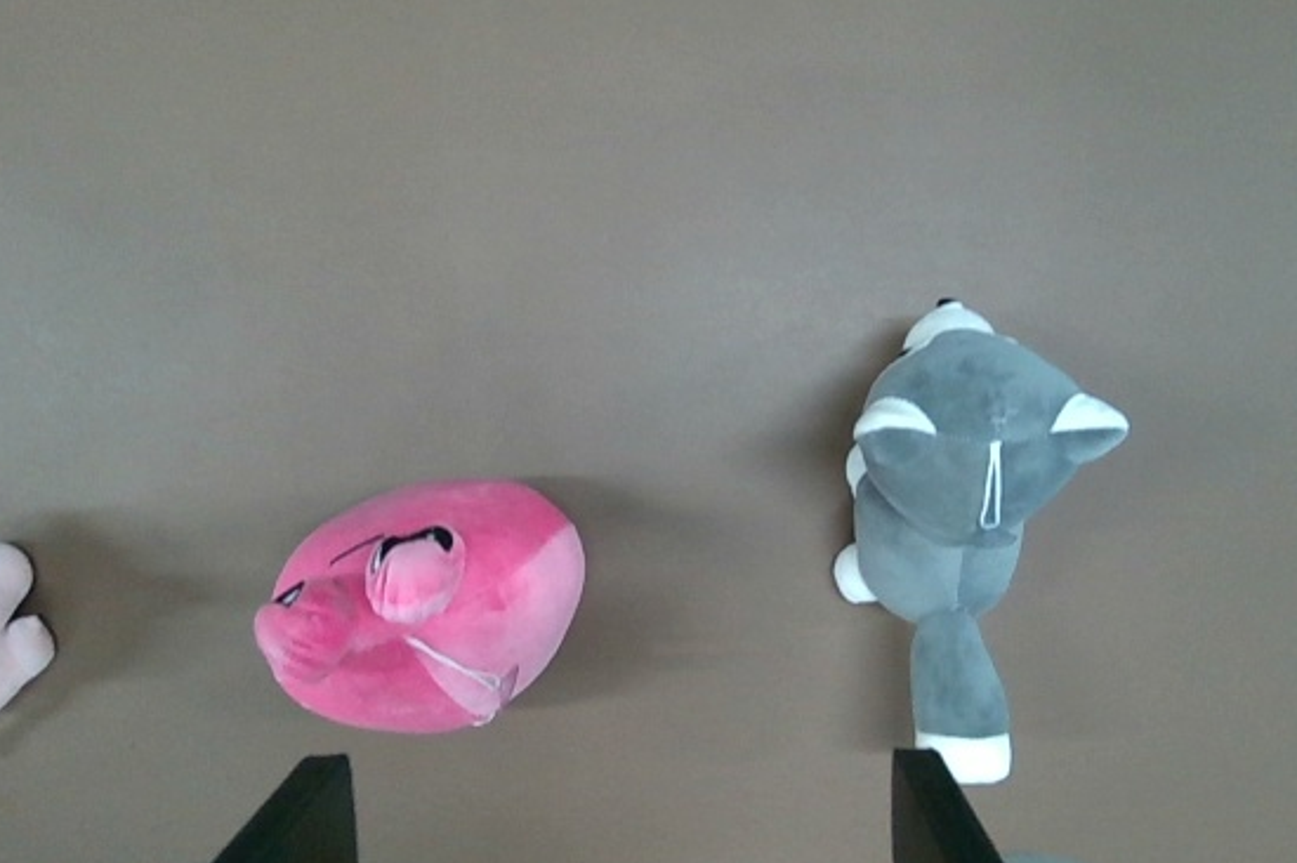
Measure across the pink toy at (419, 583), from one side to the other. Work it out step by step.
Real size ≈ 14.2 cm
Opposite edges: (419, 484), (419, 732)
Apparent size = 732 - 484 = 248 px
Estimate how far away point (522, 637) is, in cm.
50.8
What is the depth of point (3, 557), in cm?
60.3
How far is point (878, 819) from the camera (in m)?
0.633
